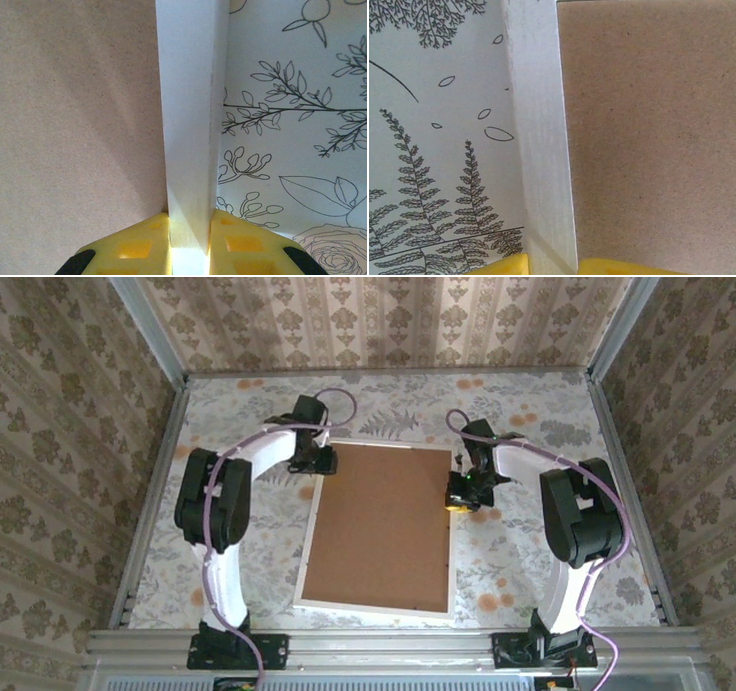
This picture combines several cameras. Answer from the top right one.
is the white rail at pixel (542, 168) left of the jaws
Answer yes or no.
yes
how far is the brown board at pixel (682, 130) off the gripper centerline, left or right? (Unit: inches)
It's 1.4 in to the right.
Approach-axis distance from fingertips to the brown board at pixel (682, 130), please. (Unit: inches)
The brown board at pixel (682, 130): 0.9 in.
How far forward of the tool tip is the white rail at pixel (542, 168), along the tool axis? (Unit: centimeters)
1.1 cm along the approach axis.
